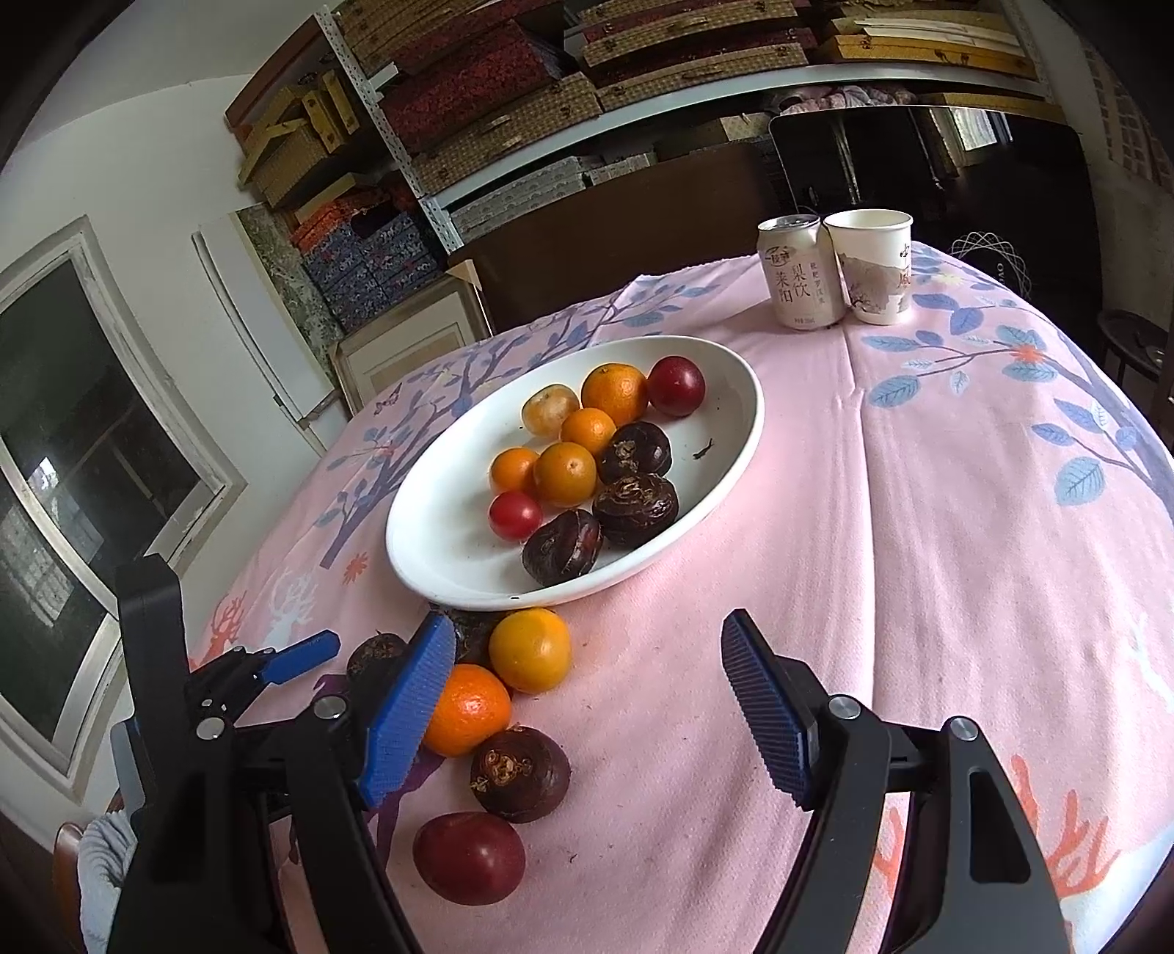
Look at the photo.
Would nudging the red fruit at pixel <674, 382> rightward in the camera's view give it more room from the orange at pixel <470, 710>?
yes
Assuming the orange at pixel <470, 710> and the red fruit at pixel <674, 382> were identical in real size, which would cover more pixels, the red fruit at pixel <674, 382> or the orange at pixel <470, 710>?
the orange
If I'm looking into the lens and want the orange at pixel <470, 710> moved next to the red fruit at pixel <674, 382>, do I move it to my right or left?
left
If the camera were focused on the orange at pixel <470, 710>, would switching to the red fruit at pixel <674, 382> mean focusing nearer?
no
